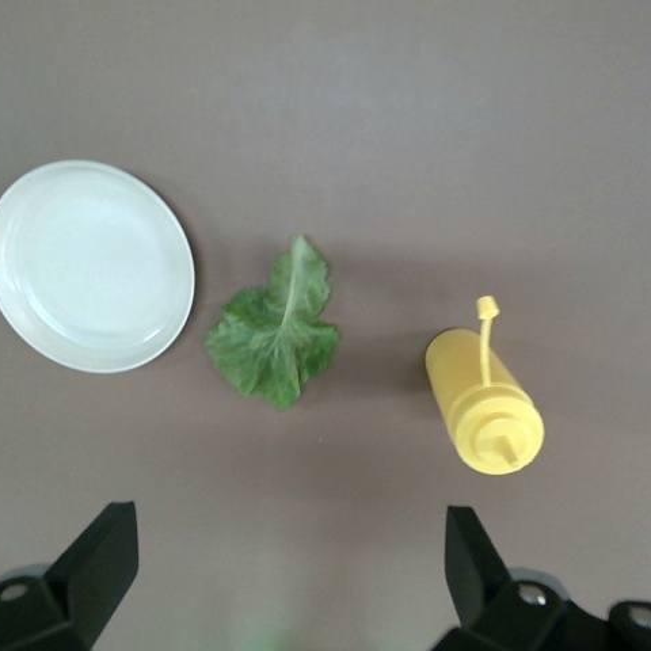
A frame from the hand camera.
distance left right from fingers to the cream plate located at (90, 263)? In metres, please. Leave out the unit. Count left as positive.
+0.219

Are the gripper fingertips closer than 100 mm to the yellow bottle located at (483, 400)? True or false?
false

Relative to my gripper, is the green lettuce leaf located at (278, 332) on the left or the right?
left

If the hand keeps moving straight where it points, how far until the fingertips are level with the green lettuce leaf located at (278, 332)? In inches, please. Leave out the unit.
13.5

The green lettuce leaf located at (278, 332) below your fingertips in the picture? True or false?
false

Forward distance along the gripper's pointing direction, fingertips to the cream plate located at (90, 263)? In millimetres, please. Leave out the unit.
356

